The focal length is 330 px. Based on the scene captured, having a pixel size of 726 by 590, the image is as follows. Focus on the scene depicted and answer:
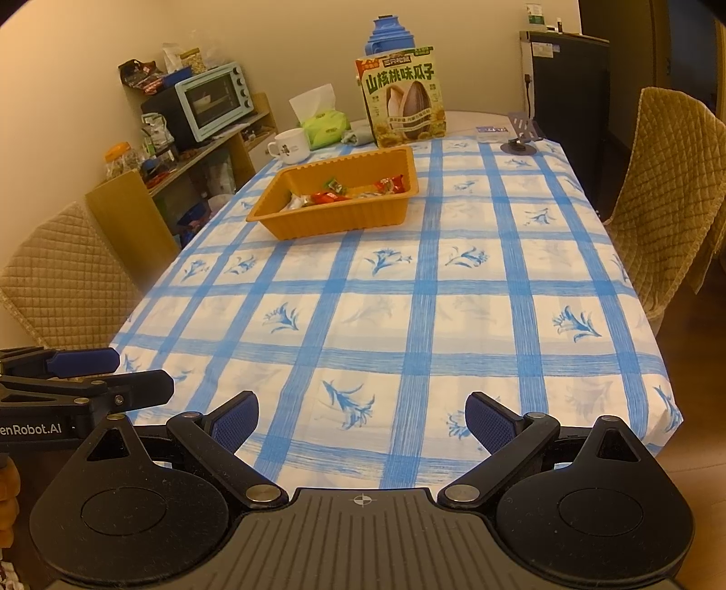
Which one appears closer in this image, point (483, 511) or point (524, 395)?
point (483, 511)

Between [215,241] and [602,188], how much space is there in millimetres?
1312

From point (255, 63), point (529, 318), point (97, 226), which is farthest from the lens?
point (255, 63)

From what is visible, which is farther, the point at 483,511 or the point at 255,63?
the point at 255,63

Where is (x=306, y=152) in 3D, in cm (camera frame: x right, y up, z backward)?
(-15.2, 43.6, -83.6)

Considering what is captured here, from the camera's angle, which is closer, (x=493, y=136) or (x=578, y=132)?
(x=493, y=136)

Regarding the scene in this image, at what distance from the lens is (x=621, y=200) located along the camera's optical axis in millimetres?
820

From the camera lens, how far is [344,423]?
0.312 m

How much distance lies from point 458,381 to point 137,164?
134.1 centimetres

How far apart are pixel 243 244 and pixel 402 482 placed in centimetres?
49.4

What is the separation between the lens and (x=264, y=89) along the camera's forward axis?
1387 millimetres

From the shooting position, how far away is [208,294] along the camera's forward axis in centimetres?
50.6

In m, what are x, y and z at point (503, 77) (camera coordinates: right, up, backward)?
(0.599, 1.000, -1.087)

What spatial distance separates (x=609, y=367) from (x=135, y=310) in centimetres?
72.8

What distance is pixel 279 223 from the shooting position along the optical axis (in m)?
0.526

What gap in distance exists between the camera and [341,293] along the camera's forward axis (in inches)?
17.30

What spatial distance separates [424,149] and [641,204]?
685mm

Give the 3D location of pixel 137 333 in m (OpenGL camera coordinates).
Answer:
(-0.382, -0.033, -0.485)

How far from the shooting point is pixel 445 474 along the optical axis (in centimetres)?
25.8

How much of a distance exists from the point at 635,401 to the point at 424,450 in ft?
0.728

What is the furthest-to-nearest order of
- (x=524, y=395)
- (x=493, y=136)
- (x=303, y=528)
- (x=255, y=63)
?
(x=255, y=63) > (x=493, y=136) > (x=524, y=395) > (x=303, y=528)

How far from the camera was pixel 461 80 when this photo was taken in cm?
115.9

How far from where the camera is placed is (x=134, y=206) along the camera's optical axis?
941mm
